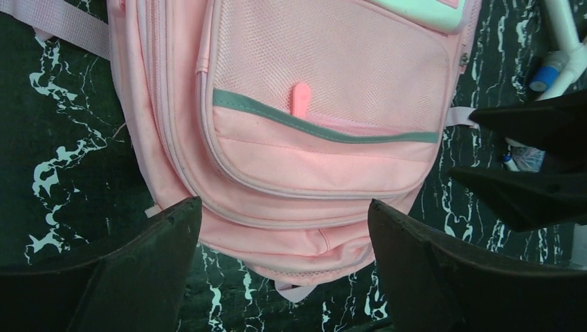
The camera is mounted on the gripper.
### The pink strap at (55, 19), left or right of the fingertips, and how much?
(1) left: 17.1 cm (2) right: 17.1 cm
1

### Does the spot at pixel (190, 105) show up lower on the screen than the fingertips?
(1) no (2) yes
1

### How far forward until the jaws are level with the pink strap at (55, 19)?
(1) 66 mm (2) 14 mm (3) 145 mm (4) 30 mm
3

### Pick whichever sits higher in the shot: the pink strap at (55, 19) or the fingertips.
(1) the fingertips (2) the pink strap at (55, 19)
2

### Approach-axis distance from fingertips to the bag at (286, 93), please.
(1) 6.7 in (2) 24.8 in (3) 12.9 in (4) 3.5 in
4

